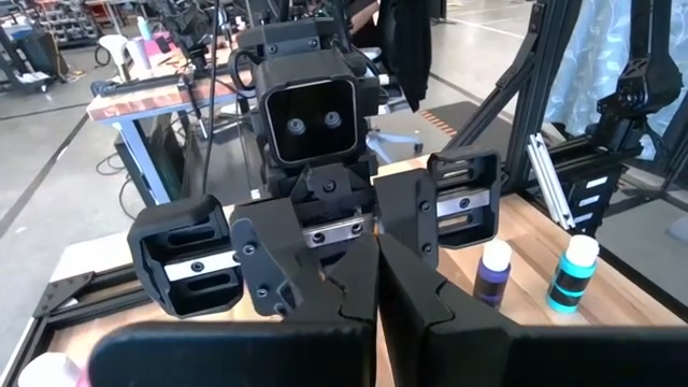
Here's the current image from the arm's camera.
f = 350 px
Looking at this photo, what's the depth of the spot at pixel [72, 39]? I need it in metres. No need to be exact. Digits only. 5.15
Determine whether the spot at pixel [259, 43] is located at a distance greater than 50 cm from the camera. no
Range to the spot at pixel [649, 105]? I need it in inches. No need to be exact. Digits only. 23
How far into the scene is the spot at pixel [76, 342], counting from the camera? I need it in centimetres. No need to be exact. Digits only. 44
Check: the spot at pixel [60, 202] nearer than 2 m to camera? no
